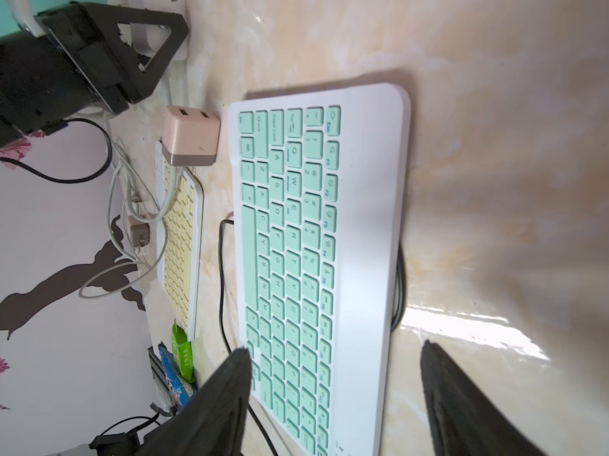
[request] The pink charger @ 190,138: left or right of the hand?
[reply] left
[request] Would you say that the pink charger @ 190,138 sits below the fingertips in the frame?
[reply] no
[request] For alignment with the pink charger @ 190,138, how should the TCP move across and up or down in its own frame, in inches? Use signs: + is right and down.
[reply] (-5.1, -1.5)
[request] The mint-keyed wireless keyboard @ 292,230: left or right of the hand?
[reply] left
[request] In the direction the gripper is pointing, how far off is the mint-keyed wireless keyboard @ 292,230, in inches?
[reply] 3.8
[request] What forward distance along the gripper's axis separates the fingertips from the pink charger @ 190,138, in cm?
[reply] 17.5
